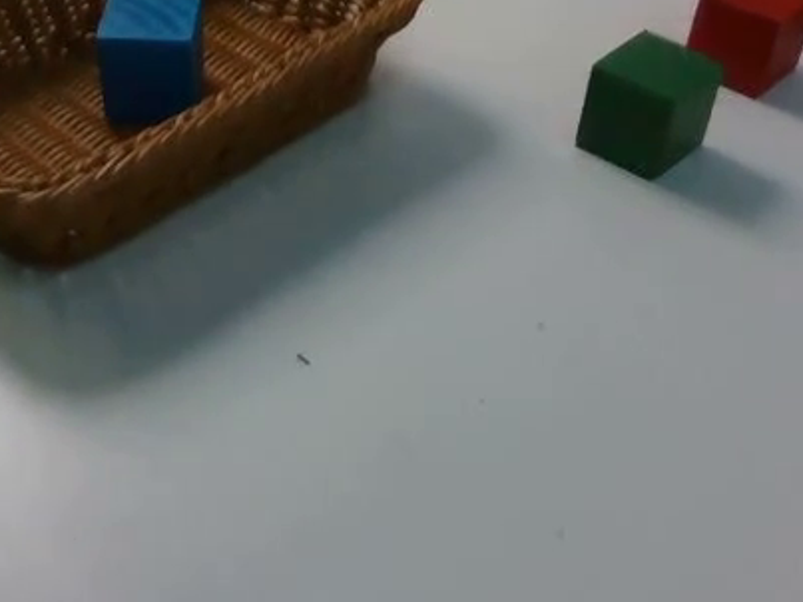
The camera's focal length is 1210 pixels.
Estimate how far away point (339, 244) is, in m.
0.611
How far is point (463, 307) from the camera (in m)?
0.577
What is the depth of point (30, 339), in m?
0.564
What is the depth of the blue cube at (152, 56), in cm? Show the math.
Real size ≈ 5.3 cm
Opposite edges: (98, 56), (202, 56)
Size in pixels = 202 - 98 = 104 px
Depth = focal length * real size / size in pixels = 1210 * 5.3 / 104 = 61.7 cm
